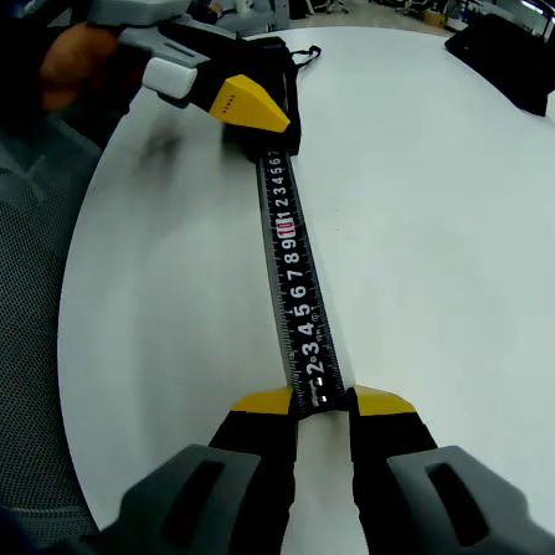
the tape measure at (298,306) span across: 26 mm.
